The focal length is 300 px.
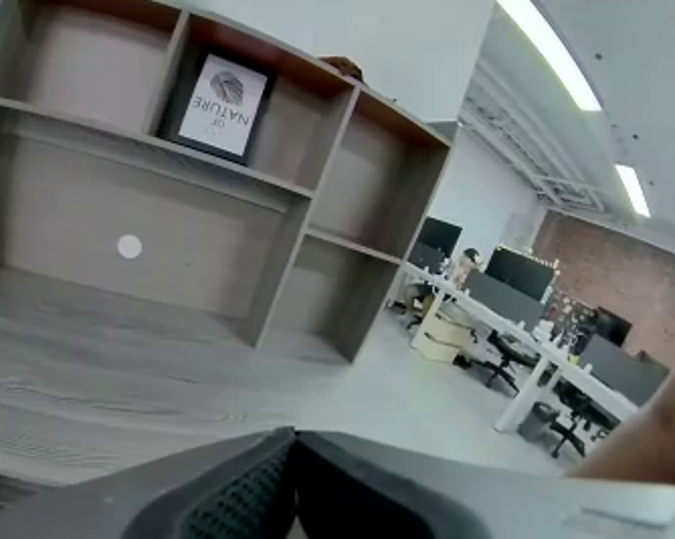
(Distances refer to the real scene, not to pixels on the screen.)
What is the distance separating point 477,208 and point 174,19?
180.88 inches

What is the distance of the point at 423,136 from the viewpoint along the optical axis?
2.124 feet

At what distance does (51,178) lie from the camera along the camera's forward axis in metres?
0.422

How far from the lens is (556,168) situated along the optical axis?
382.0cm

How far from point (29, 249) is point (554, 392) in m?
3.648

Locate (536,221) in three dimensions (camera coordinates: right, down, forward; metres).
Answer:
(3.470, -0.842, 4.959)

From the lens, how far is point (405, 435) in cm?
54.8

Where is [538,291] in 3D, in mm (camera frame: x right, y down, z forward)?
(1695, 175, 2401)

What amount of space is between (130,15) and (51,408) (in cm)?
64.2

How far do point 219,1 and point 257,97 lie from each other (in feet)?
0.715

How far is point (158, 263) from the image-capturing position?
57.9 centimetres

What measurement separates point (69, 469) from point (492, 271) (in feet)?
10.163

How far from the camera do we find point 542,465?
195.9 cm

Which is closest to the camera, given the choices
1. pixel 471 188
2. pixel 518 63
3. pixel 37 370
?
pixel 37 370

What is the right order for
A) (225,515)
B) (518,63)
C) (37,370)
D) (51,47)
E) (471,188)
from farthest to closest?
(471,188)
(518,63)
(51,47)
(37,370)
(225,515)

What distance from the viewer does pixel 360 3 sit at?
56.6cm

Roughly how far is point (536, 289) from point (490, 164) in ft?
8.072

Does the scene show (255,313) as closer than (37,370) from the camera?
No

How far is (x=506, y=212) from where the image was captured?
4606 mm

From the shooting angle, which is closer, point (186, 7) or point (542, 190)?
point (186, 7)

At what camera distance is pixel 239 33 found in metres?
0.404

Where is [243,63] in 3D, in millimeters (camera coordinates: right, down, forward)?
(-169, -404, 509)
